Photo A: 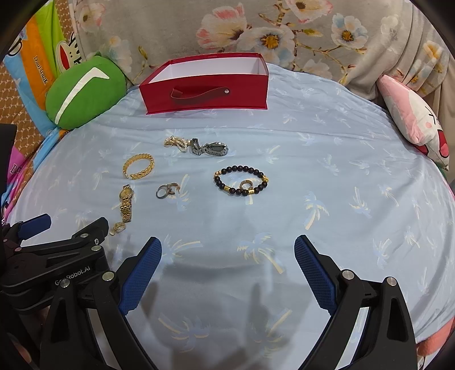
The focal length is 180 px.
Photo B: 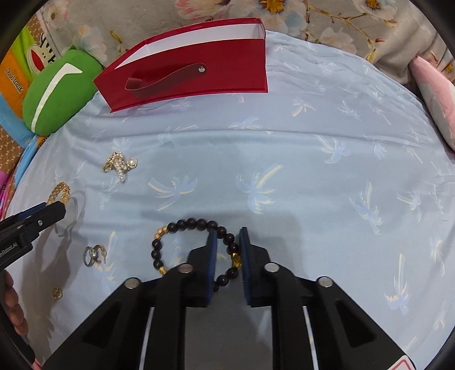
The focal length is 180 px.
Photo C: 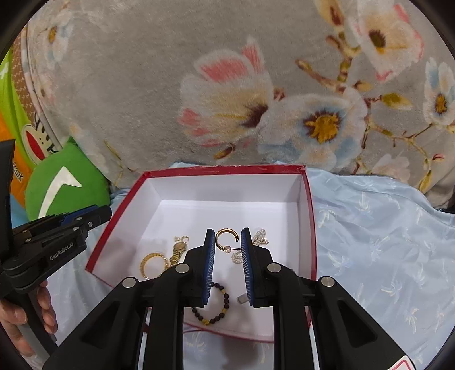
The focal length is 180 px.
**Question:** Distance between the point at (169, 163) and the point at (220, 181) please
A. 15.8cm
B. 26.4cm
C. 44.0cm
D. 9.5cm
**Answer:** A

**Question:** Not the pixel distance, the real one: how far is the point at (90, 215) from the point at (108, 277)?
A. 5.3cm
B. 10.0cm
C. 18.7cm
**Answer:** C

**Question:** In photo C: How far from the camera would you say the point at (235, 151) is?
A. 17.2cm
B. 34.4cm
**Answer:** B

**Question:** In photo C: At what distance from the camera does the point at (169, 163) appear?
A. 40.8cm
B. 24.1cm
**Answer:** A

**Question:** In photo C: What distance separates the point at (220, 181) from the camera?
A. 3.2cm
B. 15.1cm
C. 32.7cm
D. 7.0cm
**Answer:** C

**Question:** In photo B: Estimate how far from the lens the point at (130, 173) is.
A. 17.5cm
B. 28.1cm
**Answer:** A

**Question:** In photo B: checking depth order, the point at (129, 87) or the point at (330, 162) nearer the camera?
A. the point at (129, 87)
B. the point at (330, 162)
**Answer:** B

